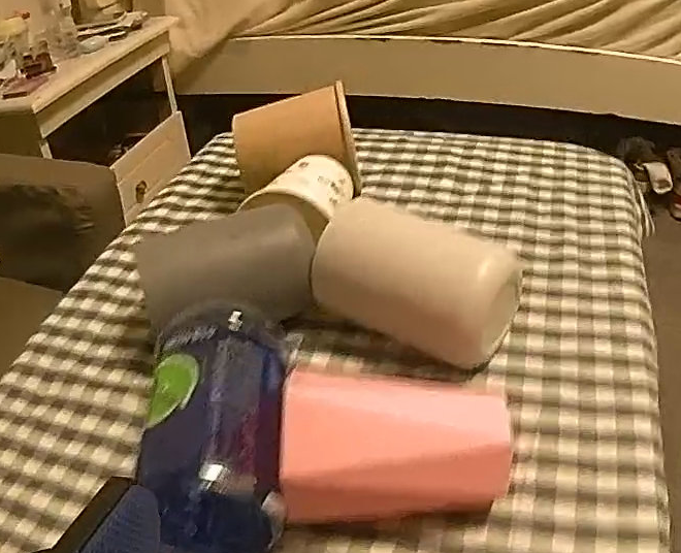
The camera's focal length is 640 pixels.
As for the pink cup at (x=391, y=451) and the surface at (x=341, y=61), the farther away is the surface at (x=341, y=61).
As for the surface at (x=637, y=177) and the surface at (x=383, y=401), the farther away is the surface at (x=637, y=177).
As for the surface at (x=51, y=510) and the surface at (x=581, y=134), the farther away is the surface at (x=581, y=134).
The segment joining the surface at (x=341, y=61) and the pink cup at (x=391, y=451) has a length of 122cm.
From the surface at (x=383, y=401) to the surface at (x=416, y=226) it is 12cm.
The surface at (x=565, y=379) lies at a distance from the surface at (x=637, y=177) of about 117cm.
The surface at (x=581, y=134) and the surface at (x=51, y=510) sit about 138cm from each other.
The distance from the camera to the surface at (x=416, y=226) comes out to 34cm.
